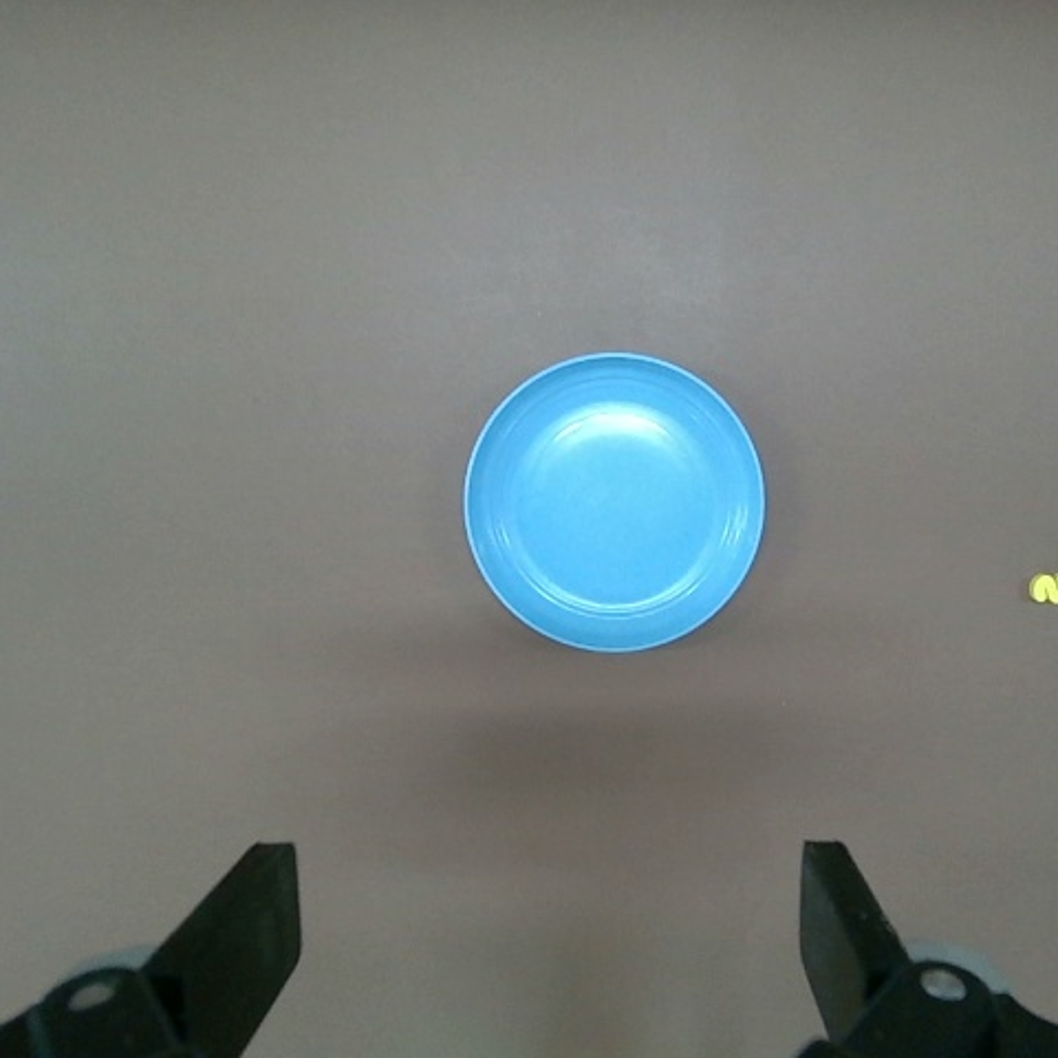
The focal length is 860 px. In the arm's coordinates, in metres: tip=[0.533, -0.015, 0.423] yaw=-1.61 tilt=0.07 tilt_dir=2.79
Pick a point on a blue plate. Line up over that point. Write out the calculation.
Blue plate: pixel (611, 497)
Going straight down, the gripper lands at: (605, 532)
Offset right in the image ≈ 0.005 m
Offset up in the image ≈ 0.024 m
Image right, in the arm's axes = (cos(yaw), sin(yaw)) = (cos(-1.61), sin(-1.61)) = (-0.039, -0.999)
Image up, in the arm's axes = (-sin(yaw), cos(yaw)) = (0.999, -0.039)
Move = offset right × image right + offset up × image up = 0.005 × (-0.039, -0.999) + 0.024 × (0.999, -0.039) = (0.024, -0.006) m
New position = tip + move = (0.533, -0.015) + (0.024, -0.006) = (0.557, -0.021) m
Distance to move = √(0.024² + (-0.006)²) = 0.025 m
Lined up to begin with (within 0.02 m)? 0.025 ≥ 0.02, so no
